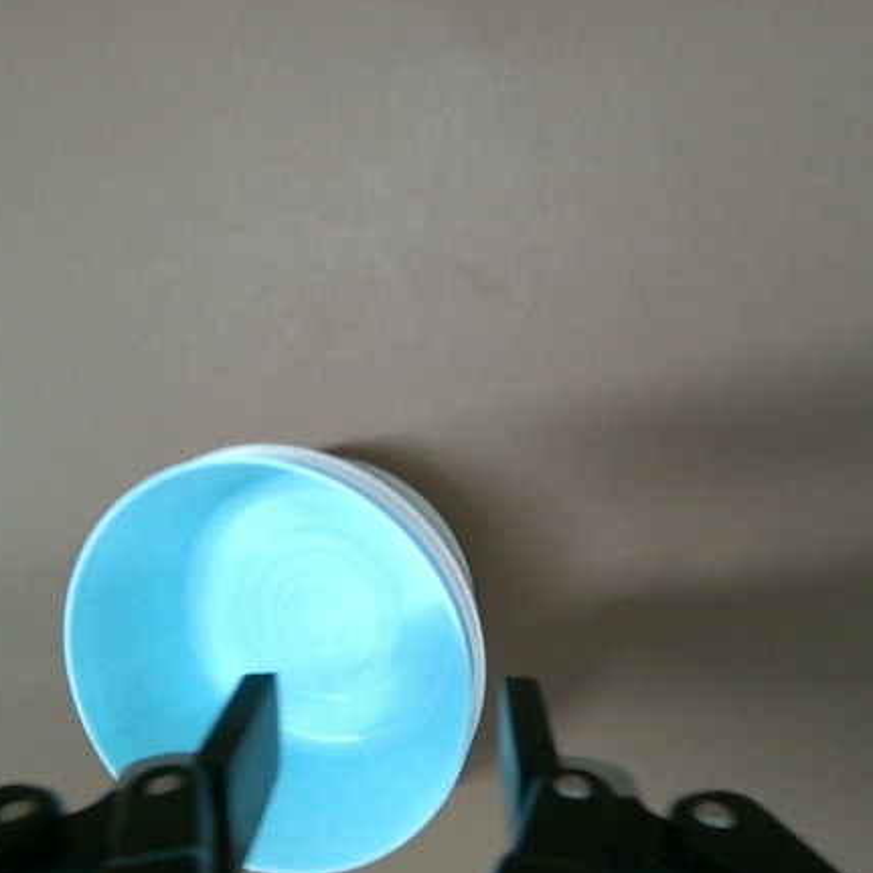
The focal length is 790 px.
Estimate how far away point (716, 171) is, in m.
0.22
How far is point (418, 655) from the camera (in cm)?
24.0
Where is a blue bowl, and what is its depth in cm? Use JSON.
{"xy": [288, 562], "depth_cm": 25.0}
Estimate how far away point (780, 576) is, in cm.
23.5
